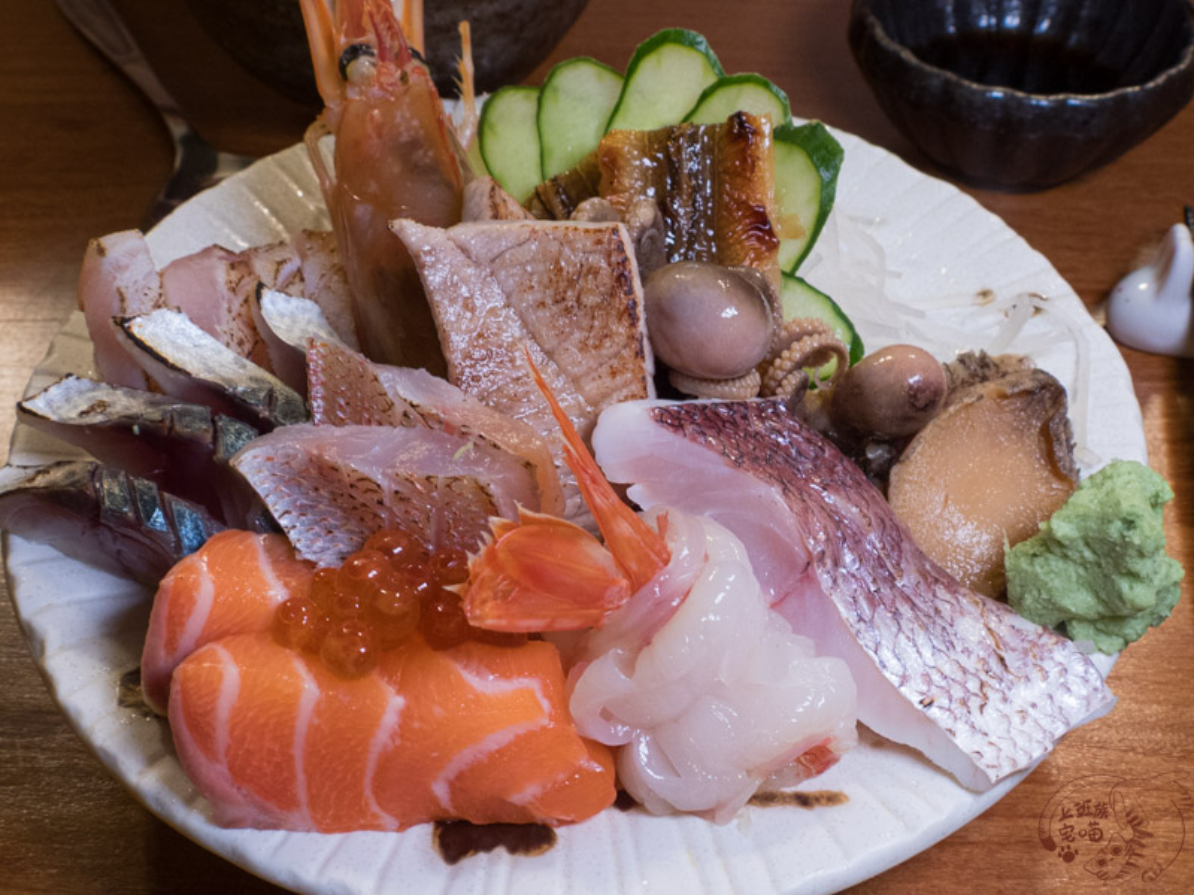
### Would a 0.02 m slot accommodate the raw shrimp located at <666, 649> widthwise?
nope

### Actual length of the orange salmon roe, please. In m, please. A rough figure will do.
0.03 m

### Please report the distance between the lens and the orange salmon roe. In m, please. A rough figure will do.
0.20 m

### What is the longest dimension of the raw fish slice with red flesh located at <858, 585>, in m? A rough figure will do.
0.08 m

### Which has the larger depth value, the raw shrimp located at <666, 649> or the sliced cucumber located at <803, 185>?
the sliced cucumber

### Tell me the distance between the camera and the raw fish slice with red flesh located at <858, 585>. In m, please. A rough figure will do.
0.21 m

